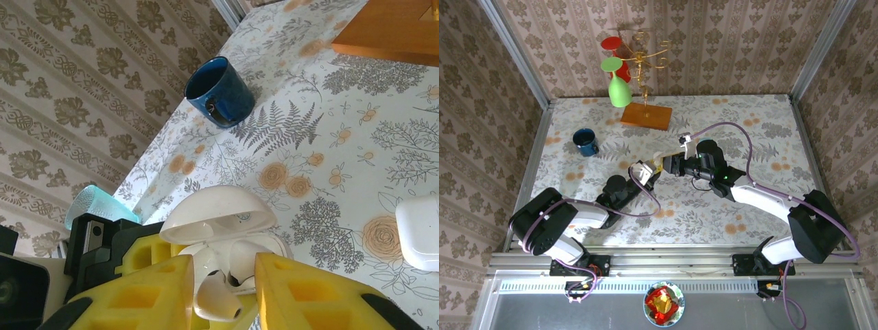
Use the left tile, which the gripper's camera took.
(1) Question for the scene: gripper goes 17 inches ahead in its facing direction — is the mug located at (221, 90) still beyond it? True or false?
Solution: False
